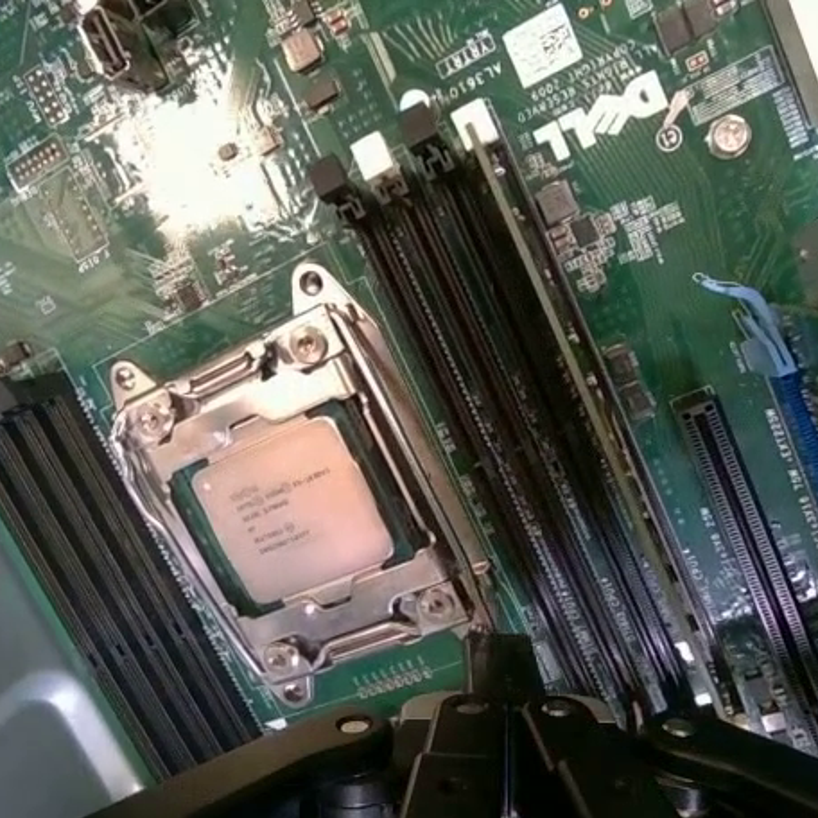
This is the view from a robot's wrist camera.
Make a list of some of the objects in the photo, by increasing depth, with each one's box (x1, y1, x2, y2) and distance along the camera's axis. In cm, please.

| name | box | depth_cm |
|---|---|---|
| silver metal bracket | [109, 264, 490, 707] | 16.2 |
| silver CPU processor | [111, 264, 488, 707] | 16.8 |

